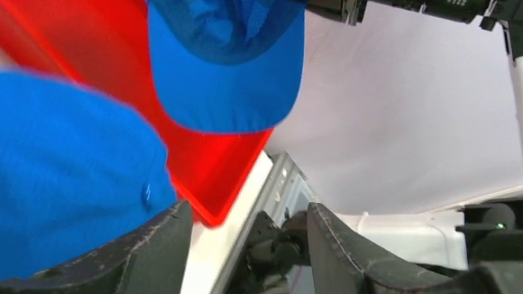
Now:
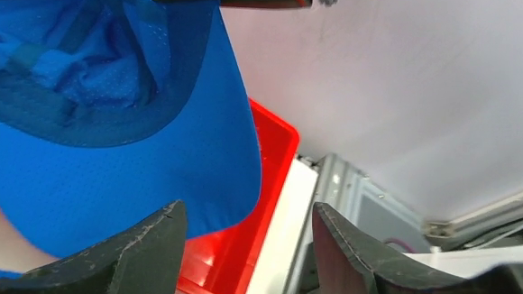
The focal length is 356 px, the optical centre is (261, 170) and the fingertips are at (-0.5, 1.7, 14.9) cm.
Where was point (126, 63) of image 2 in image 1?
[227, 23]
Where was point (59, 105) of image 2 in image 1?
[194, 29]
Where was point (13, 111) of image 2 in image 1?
[174, 22]
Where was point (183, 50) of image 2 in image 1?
[274, 23]
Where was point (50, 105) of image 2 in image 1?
[190, 27]
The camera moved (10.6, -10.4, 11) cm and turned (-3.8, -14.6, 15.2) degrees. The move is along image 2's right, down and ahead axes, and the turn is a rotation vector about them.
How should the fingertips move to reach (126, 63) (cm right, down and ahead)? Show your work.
Match in image 1: (227, 23)
Lens distortion: small
With the camera's turn undone = (227, 23) rotated by (3.8, 14.6, -15.2) degrees = (276, -2)
Disparity in x = 276 - 126 = 150 px
Pixels from centre = 276 - 261 = 15 px
Depth = (focal length * move right - pixels from centre * move ahead) / disparity = (356 * 10.6 - 15 * 11) / 150 = (3773.6 - 165) / 150 = 3608.6 / 150 = 24.1 cm
Right of the camera = (x - centre x) * depth / focal length = (126 - 261) * 24.1 / 356 = -9.1 cm
Down from the camera = (y - centre y) * depth / focal length = (63 - 170) * 24.1 / 356 = -7.2 cm
Offset = (right, down, depth) - fingertips = (-9.1, -7.2, 24.1) - (-0.5, 1.7, 14.9) = (-8.6, -8.9, 9.2) cm
If I closed now, would that point be between the fingertips? no
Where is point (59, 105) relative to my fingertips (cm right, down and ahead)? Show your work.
Match in image 1: (194, 29)
Lens distortion: small
With the camera's turn undone = (194, 29) rotated by (3.8, 14.6, -15.2) degrees = (246, 16)
Disparity in x = 246 - 59 = 187 px
Pixels from centre = 246 - 261 = -15 px
Depth = (focal length * move right - pixels from centre * move ahead) / disparity = (356 * 10.6 - (-15) * 11) / 187 = (3773.6 - (-165)) / 187 = 3938.6 / 187 = 21.1 cm
Right of the camera = (x - centre x) * depth / focal length = (59 - 261) * 21.1 / 356 = -12.0 cm
Down from the camera = (y - centre y) * depth / focal length = (105 - 170) * 21.1 / 356 = -3.9 cm
Offset = (right, down, depth) - fingertips = (-12.0, -3.9, 21.1) - (-0.5, 1.7, 14.9) = (-11.5, -5.6, 6.2) cm
If I closed now, would that point be between the fingertips? no
